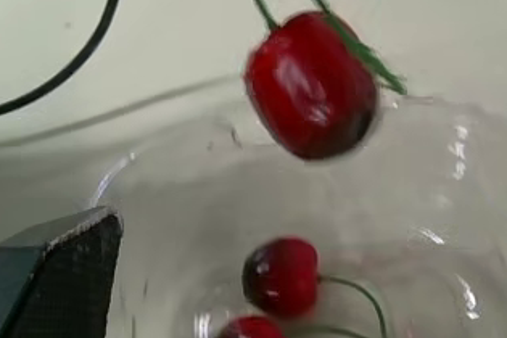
Which border of the image, left or right, is farther from the bowl near [424, 216]? Answer: left
Drag the bowl near [424, 216] horizontally toward the nearest side edge of the frame. Which of its sides is at the back, left or right? Answer: left
